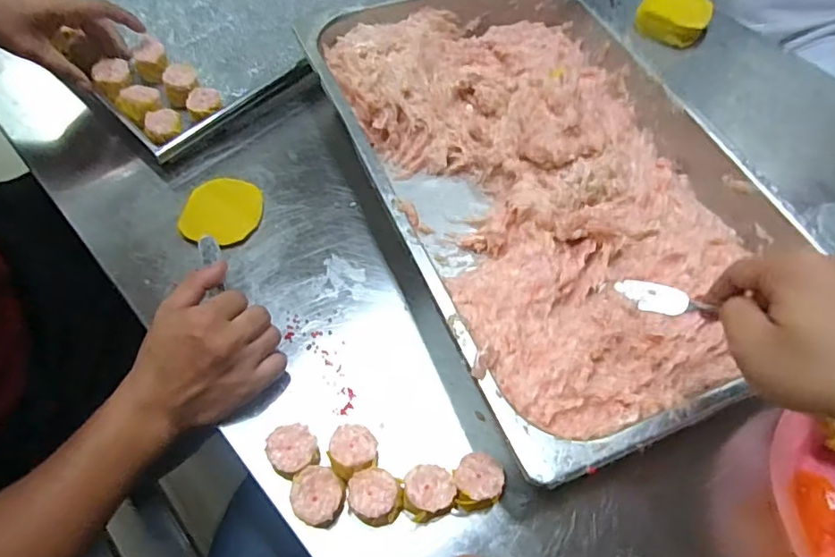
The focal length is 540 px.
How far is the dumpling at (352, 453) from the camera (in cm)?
41.5
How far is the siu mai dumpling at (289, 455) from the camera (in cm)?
41.5
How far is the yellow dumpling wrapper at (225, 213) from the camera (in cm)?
53.9
